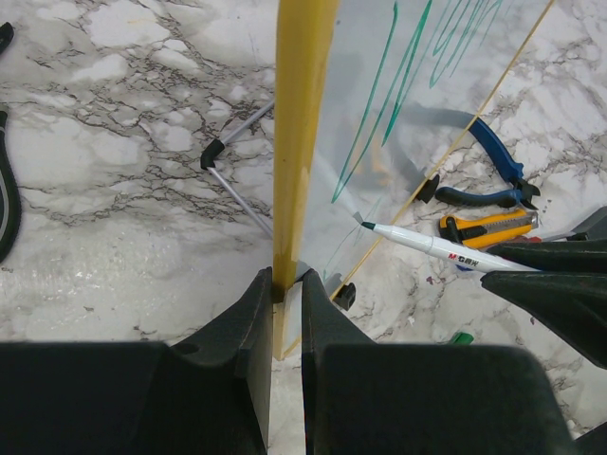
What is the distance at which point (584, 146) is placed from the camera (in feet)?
1.697

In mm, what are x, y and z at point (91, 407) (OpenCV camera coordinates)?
(-18, 15, 31)

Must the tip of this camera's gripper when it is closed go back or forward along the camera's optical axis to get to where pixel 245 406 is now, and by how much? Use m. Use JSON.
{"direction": "back", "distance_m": 0.073}

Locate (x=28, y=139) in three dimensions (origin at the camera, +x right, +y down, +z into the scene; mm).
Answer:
(-188, -62, 249)

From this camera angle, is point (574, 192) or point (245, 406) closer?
point (245, 406)

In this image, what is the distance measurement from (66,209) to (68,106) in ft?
0.247

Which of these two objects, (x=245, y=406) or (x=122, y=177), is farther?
(x=122, y=177)

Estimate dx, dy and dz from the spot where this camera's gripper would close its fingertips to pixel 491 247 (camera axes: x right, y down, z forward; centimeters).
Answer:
(10.3, -1.1, 4.2)

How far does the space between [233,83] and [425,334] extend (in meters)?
0.288

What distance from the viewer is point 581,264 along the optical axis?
0.570 feet

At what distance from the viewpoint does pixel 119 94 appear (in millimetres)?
277

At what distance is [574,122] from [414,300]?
0.384 metres

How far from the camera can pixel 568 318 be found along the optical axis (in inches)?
7.21

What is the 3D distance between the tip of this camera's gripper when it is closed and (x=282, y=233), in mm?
53

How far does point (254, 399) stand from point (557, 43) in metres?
0.661

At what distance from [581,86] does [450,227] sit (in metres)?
0.374

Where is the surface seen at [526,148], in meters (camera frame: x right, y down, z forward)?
(0.277, -0.105, 0.464)

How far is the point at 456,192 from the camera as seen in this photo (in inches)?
15.07

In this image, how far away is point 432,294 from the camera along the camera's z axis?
366 millimetres

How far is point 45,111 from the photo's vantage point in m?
0.256

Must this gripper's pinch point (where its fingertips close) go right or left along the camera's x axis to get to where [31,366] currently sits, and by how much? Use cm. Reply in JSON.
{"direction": "left", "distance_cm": 1.8}

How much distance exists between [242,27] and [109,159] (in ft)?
0.550

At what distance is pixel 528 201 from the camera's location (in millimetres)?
425

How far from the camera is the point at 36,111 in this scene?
0.832ft

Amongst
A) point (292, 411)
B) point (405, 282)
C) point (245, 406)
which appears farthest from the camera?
point (405, 282)

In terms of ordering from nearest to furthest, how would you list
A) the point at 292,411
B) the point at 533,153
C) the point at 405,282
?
the point at 292,411 → the point at 405,282 → the point at 533,153

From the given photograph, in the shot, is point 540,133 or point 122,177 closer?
point 122,177
